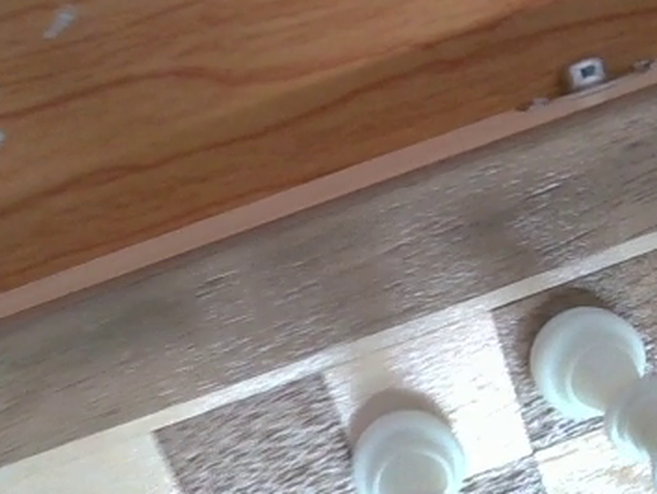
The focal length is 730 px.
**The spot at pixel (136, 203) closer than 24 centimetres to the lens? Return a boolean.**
True

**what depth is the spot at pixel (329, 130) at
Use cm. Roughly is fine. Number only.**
14

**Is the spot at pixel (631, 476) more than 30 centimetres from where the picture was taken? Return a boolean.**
False

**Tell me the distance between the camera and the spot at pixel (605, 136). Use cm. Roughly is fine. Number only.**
12

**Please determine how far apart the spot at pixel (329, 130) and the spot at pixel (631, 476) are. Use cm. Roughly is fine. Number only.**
9

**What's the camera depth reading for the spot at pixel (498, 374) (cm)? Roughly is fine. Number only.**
13

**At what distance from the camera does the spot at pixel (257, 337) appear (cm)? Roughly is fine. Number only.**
12

